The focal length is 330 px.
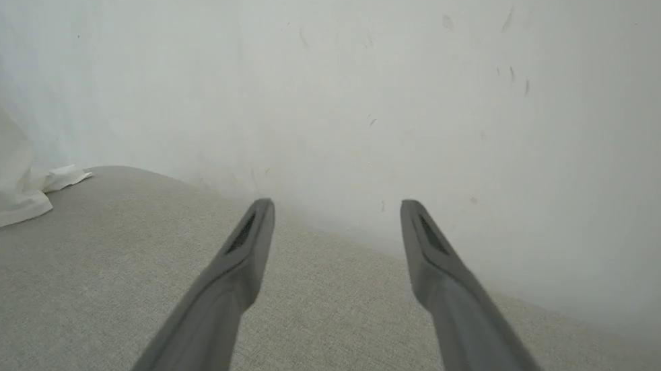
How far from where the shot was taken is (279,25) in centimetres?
46.0

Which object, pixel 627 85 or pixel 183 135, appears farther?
pixel 183 135

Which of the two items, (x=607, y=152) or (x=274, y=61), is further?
(x=274, y=61)

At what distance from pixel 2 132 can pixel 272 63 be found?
0.346m

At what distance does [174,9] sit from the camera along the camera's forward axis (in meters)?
0.551

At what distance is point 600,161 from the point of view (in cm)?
32.6

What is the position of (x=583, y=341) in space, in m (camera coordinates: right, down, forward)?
(0.226, 0.140, 0.292)

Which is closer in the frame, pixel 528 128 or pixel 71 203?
pixel 528 128

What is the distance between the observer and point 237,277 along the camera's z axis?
0.082 meters

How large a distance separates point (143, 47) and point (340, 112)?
446 millimetres

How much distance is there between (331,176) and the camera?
0.522m

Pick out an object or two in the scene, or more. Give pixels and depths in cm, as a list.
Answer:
- pale wall (380, 60): 40.4 cm

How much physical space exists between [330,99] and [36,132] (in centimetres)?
120.0

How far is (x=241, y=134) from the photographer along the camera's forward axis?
1.938 feet

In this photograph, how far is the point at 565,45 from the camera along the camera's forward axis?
0.989ft

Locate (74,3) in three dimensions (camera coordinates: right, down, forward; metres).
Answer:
(-0.558, -0.397, 0.688)

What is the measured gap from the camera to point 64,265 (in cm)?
32.7

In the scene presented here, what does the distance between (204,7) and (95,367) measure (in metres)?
0.502
